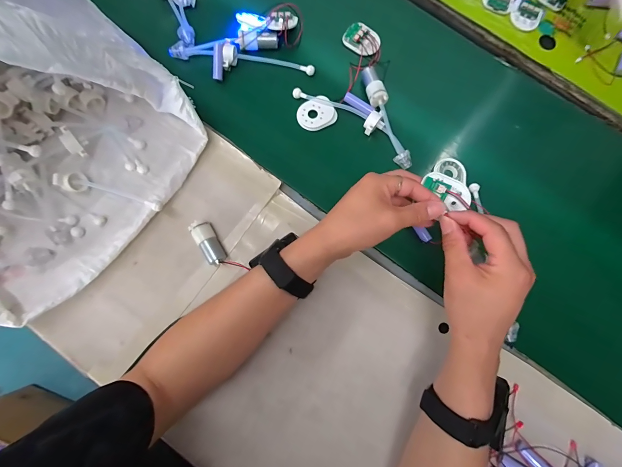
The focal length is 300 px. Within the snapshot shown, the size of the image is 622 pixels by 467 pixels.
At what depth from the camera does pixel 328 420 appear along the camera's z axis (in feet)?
1.25

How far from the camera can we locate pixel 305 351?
395 mm

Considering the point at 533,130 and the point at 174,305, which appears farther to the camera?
the point at 533,130

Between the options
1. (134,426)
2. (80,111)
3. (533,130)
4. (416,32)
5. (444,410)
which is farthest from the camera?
(533,130)

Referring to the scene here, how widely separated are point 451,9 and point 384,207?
441 millimetres

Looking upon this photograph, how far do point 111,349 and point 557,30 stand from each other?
835 millimetres

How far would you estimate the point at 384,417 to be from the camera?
0.38 metres

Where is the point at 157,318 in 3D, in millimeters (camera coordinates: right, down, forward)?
(-199, 110, 392)

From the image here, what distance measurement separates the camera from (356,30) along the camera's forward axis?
488 mm

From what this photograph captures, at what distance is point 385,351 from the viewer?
395mm

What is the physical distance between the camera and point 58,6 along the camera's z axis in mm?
326

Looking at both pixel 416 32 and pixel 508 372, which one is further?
pixel 416 32

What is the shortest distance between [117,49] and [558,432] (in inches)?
27.15

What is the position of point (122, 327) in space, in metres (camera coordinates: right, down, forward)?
(-0.241, 0.120, 0.388)

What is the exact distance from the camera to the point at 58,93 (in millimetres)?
392

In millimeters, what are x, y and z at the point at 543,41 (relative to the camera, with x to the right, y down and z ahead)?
(387, -319, 505)

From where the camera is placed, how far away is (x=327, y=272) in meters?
0.41

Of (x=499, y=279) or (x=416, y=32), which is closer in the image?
(x=499, y=279)

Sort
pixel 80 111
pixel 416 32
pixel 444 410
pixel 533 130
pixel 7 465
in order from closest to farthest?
1. pixel 7 465
2. pixel 444 410
3. pixel 80 111
4. pixel 416 32
5. pixel 533 130

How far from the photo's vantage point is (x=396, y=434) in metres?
0.38

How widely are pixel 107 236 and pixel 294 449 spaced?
0.36m

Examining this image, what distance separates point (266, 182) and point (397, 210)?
194mm

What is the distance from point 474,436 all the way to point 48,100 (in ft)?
2.08
